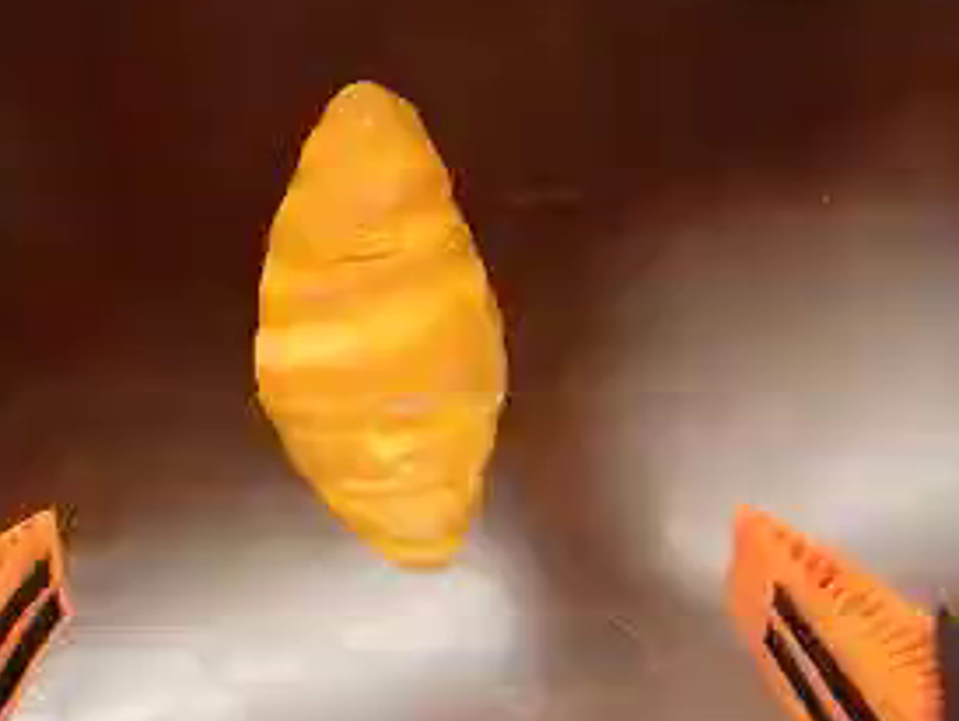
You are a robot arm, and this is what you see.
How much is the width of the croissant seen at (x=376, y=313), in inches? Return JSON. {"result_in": 2.4}
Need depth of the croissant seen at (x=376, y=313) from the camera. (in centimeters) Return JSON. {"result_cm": 20.9}
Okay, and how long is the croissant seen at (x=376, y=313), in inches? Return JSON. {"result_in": 5.0}
